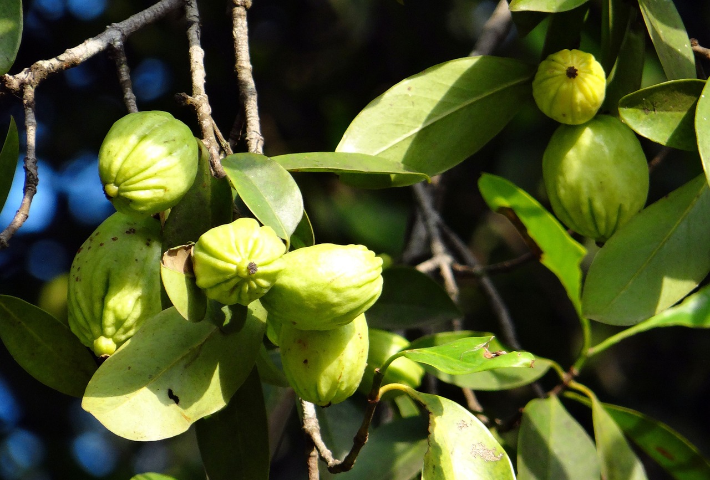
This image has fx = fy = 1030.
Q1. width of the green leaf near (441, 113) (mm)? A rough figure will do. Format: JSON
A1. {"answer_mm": 45}

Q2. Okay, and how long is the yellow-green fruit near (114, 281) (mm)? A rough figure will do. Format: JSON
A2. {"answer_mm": 53}

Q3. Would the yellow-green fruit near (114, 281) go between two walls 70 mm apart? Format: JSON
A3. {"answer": true}

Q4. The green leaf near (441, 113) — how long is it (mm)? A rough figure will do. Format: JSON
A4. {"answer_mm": 96}

